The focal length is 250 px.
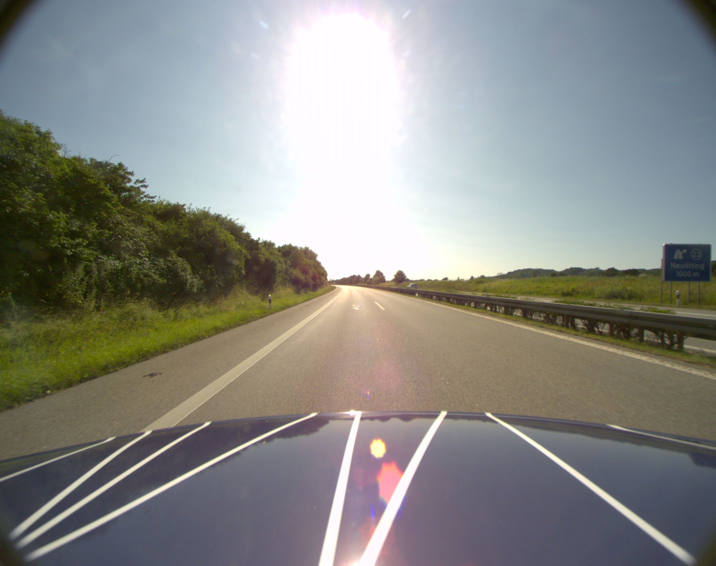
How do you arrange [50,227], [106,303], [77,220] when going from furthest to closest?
1. [106,303]
2. [77,220]
3. [50,227]

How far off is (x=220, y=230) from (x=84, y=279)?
10.7 m

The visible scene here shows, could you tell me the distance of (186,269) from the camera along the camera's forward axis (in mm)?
13421

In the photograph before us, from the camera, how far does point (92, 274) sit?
922cm

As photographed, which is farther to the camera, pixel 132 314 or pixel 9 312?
pixel 132 314

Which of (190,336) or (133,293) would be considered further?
(133,293)

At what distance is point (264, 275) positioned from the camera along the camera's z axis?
27899 mm

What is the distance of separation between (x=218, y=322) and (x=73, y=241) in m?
5.14

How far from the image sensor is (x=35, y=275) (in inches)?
308

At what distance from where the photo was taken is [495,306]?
11.0 metres

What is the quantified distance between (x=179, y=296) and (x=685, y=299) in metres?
31.7

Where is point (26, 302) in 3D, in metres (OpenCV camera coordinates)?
(-9.63, 0.48, 7.28)

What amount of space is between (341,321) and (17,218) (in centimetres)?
1004

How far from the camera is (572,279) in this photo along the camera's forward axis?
32347 mm

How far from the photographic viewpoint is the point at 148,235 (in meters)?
13.5

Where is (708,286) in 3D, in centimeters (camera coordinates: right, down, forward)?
(2368, 3, 1707)

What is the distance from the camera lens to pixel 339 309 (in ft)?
53.6

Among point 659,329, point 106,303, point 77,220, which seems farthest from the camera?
point 106,303

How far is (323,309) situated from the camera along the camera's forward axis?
16660 millimetres

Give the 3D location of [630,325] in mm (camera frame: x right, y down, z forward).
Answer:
(6032, 873, 5587)

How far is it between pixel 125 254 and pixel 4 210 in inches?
206

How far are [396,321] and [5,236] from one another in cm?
1209
